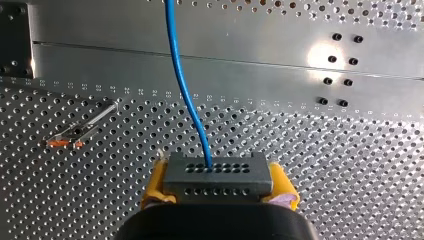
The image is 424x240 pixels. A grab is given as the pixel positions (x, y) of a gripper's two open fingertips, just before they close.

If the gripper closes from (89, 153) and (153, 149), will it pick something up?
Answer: No

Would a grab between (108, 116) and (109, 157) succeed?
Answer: No

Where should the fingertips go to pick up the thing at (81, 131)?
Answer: [[42, 134], [108, 132]]

